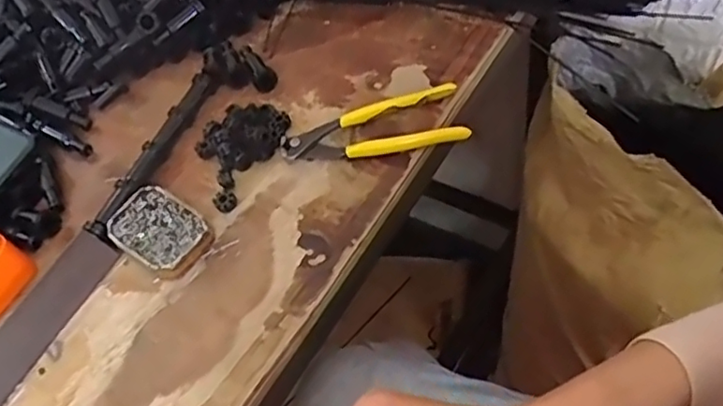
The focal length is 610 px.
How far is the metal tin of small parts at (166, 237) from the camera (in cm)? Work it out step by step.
Opposite edges: (122, 204), (198, 259)
Actual size ≈ 8.0 cm
Size in pixels = √((198 − 122)² + (259 − 204)²) = 94 px
Distance = focal length × actual size ÷ size in pixels = 610 × 8.0 ÷ 94 = 51.9 cm
